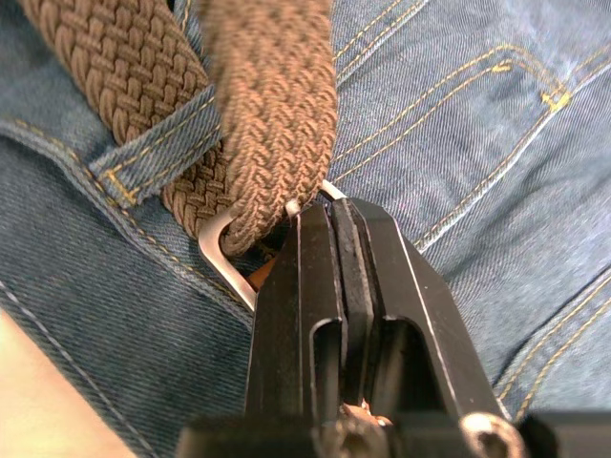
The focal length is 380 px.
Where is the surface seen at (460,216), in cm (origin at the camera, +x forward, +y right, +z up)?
(12.6, 5.2, 0.2)

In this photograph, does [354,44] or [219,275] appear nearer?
[219,275]

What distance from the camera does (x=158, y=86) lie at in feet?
0.325

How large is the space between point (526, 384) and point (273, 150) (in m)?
0.107

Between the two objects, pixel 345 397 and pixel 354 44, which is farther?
pixel 354 44

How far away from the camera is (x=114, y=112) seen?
9.9 centimetres

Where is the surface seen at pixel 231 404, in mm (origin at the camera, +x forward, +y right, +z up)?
(97, -20, -48)

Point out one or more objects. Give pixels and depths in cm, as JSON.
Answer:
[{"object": "braided belt", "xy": [272, 114], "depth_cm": 7.9}, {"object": "buckle", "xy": [222, 257], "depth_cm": 9.5}]

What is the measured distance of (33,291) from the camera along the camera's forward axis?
0.094 metres

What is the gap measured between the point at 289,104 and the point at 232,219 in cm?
3.1

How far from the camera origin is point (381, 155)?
0.416 feet

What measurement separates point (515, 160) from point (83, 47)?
14.9cm

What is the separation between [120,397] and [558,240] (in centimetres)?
15.1

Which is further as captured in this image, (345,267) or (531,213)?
(531,213)

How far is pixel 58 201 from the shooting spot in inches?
3.95

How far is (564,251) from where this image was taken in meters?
0.135

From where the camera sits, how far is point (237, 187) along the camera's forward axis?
0.085 metres

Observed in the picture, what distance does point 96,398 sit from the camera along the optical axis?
0.092 meters
